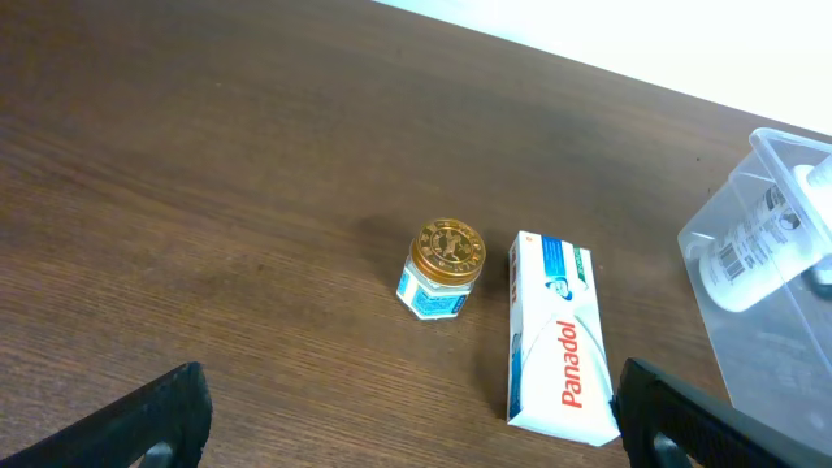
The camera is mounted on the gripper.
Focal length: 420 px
(1) Can you work out the 3D position of the round gold-coloured disc relative to the camera? Please use x forward, y right, z up and give the numbers in meters.
Solution: (0.225, 0.017, -0.006)
